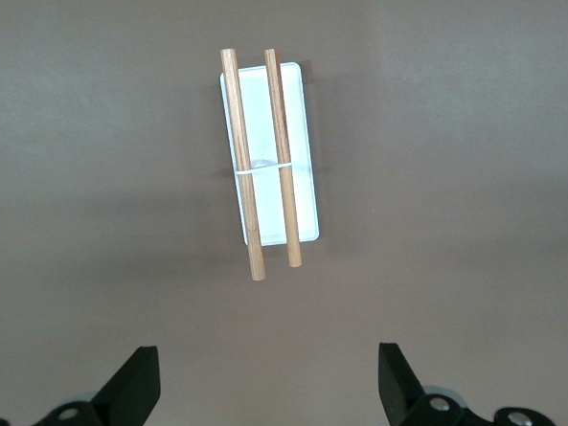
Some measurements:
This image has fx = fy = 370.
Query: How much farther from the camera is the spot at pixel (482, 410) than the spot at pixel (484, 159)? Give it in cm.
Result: It's 8cm farther away.
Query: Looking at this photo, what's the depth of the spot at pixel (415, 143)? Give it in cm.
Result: Depth: 49cm.
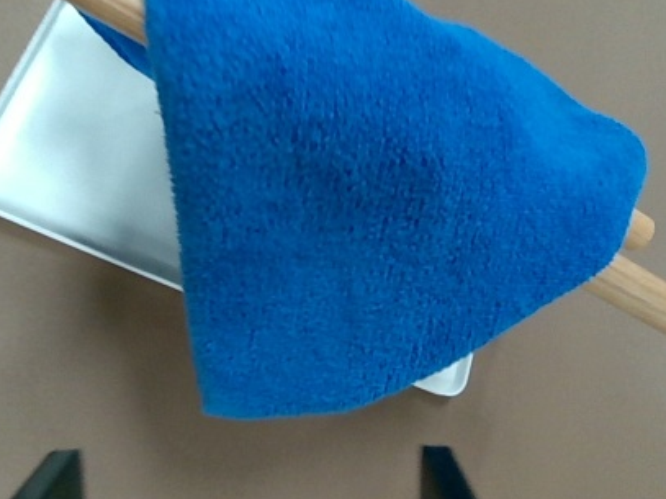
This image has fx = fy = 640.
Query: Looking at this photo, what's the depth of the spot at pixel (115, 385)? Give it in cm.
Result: Depth: 25cm.
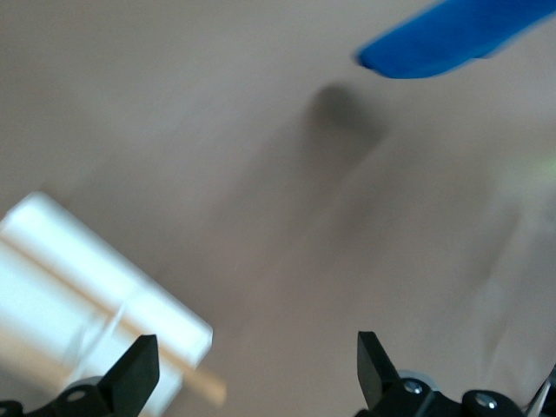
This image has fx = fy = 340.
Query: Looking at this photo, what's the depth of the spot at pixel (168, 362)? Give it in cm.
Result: Depth: 29cm.
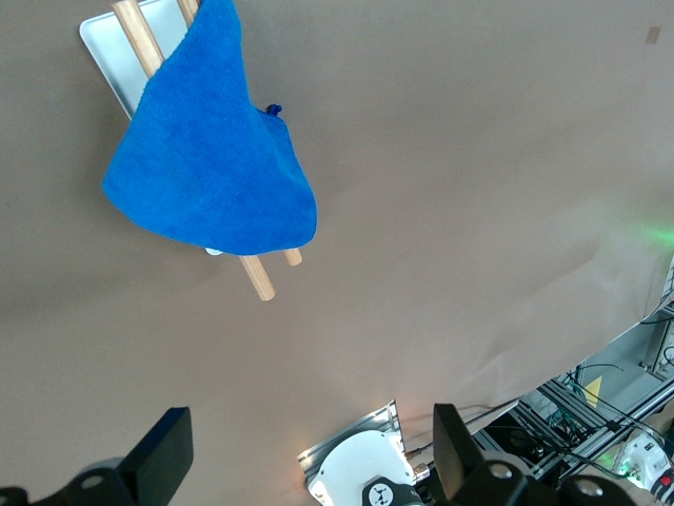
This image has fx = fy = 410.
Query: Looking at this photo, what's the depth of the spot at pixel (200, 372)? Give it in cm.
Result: Depth: 52cm.
